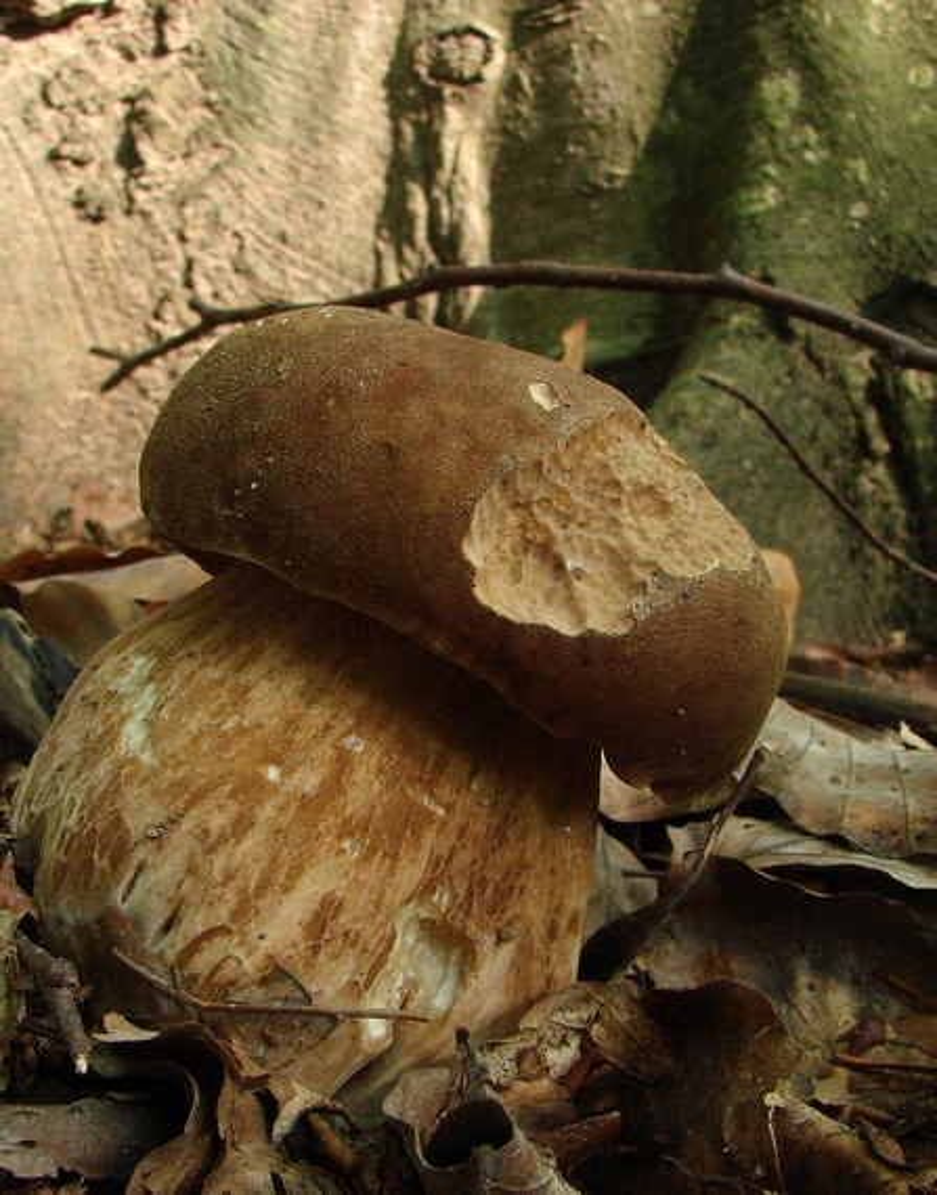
- Determine the distance from the mushroom stem @ x=311, y=833 to the curled dry leaf @ x=581, y=1036. (in inches) Answer in a sentence.
- The estimated distance from the curled dry leaf @ x=581, y=1036 to the mushroom stem @ x=311, y=833 is 2.1 in.
- i need the depth for the mushroom stem @ x=311, y=833
(in inches) Answer in a sentence.
- As far as I can tell, the mushroom stem @ x=311, y=833 is 8.8 in from the camera.
- Between the brown mushroom cap @ x=481, y=529 and the twig @ x=260, y=1007, what's the distance (inches)? Answer in a sentence.
- The brown mushroom cap @ x=481, y=529 and the twig @ x=260, y=1007 sit about 3.0 in from each other.
- Based on this photo, what's the distance between the dead stick @ x=696, y=864 and the mushroom @ x=390, y=692 (inches)? Answer in a sentence.
- The segment joining the dead stick @ x=696, y=864 and the mushroom @ x=390, y=692 has a length of 2.7 in.
